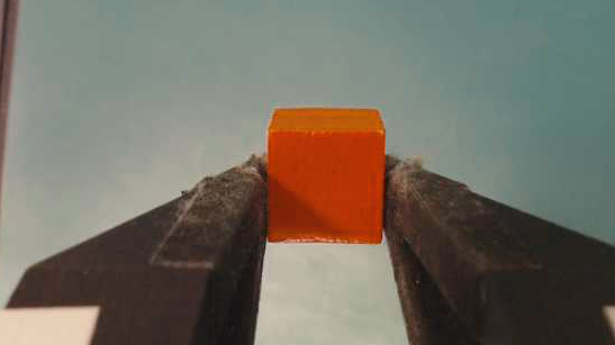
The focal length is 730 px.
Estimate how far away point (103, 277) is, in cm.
7.8
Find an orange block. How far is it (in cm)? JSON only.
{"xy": [325, 174], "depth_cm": 13.5}
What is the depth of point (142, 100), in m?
0.366
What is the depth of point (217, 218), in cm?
9.7
